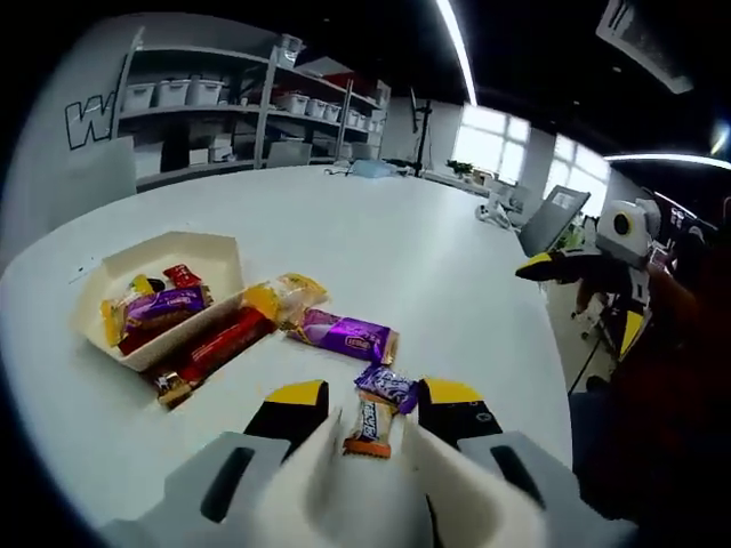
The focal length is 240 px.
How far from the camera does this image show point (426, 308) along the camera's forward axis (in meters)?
0.246

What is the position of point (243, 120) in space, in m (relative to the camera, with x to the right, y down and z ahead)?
(-1.502, -1.830, 2.130)

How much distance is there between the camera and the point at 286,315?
0.183 metres

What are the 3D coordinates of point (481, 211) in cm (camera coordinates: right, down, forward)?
(36.1, -20.7, 71.4)

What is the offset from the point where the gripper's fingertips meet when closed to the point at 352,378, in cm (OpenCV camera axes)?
(-1.0, 2.1, 3.3)

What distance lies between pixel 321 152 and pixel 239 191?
125.94 inches

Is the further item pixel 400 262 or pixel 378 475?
pixel 400 262

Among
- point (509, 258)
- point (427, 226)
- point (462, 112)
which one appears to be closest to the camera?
point (509, 258)

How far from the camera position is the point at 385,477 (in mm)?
97

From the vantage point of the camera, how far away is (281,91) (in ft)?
7.391

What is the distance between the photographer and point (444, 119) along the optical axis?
440.2 centimetres

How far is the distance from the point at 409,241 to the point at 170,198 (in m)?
0.664

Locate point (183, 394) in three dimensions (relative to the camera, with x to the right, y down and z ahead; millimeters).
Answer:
(-123, 78, 108)

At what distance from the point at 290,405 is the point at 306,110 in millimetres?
3085

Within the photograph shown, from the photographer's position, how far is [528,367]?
184 millimetres

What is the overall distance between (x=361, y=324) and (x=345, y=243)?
0.647 feet

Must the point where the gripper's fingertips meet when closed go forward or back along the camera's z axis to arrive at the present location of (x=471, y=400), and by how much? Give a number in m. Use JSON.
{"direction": "back", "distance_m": 0.049}

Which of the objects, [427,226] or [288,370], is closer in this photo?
[288,370]

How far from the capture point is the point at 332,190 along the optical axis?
2.409 feet

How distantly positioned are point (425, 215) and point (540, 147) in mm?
5365

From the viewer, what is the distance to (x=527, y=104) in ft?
10.310

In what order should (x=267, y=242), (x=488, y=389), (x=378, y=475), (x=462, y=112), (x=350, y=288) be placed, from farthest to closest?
(x=462, y=112), (x=267, y=242), (x=350, y=288), (x=488, y=389), (x=378, y=475)

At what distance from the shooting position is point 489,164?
174.21 inches

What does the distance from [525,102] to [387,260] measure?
5.292 m

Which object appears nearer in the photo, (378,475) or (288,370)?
(378,475)

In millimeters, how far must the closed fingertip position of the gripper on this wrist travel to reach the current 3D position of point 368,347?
44

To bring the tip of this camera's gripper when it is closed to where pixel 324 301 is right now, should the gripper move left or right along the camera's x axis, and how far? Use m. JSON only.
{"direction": "left", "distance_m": 0.042}
